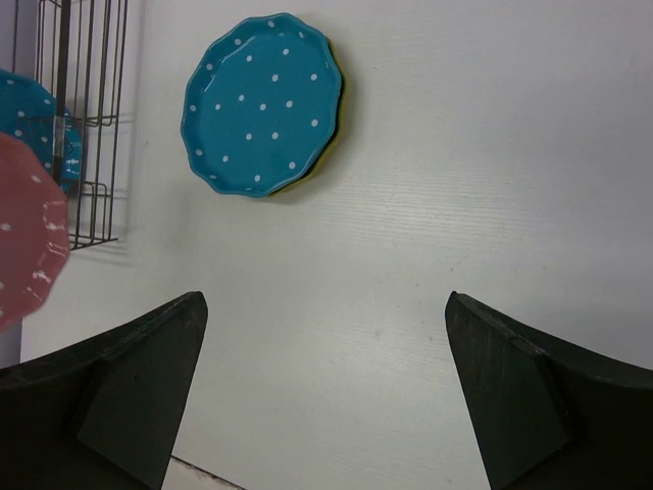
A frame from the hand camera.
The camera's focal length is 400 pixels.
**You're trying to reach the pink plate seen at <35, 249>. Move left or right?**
Left.

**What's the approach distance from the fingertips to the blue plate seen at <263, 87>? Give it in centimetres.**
32 cm.

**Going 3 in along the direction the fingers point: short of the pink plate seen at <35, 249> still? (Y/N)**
Y.

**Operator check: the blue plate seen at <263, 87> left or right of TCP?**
Left.

